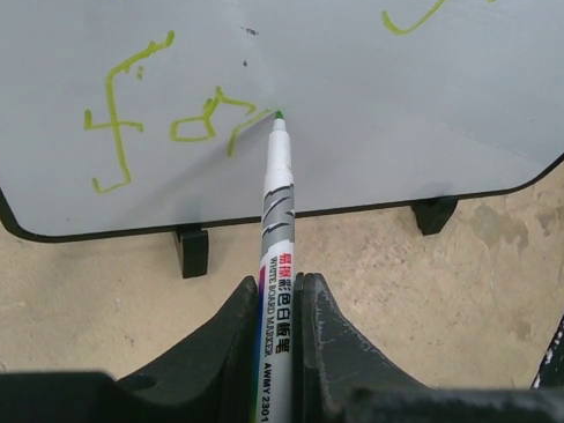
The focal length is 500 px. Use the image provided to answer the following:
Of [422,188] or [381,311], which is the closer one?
[422,188]

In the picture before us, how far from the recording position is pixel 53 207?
214 mm

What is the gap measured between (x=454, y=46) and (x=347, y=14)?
0.049 m

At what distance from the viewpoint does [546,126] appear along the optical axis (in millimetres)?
244

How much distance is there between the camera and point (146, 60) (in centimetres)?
15.3

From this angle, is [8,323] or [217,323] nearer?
[217,323]

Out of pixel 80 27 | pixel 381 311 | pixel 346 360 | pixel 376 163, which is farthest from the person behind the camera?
pixel 381 311

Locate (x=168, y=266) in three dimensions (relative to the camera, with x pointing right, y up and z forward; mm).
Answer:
(-60, -29, 270)

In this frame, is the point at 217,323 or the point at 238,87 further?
the point at 238,87

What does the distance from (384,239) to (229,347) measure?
232mm

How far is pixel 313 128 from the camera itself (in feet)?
0.669

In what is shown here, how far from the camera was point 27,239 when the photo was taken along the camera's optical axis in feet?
0.760

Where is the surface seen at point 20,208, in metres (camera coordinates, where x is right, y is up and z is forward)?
(-0.107, 0.001, 0.209)

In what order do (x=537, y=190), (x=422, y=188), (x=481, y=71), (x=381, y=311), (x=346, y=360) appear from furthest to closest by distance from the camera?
(x=537, y=190) > (x=381, y=311) > (x=422, y=188) > (x=481, y=71) > (x=346, y=360)

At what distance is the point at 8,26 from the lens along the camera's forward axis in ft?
0.436

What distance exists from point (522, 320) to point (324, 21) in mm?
265

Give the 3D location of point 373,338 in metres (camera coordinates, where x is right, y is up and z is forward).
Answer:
(0.055, -0.075, 0.295)

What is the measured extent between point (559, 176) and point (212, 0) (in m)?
0.317

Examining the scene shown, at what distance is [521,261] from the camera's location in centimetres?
33.4

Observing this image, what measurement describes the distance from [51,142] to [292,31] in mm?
93

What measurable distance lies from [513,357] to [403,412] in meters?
0.332

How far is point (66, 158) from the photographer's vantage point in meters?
0.187

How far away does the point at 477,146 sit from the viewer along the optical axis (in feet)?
0.806
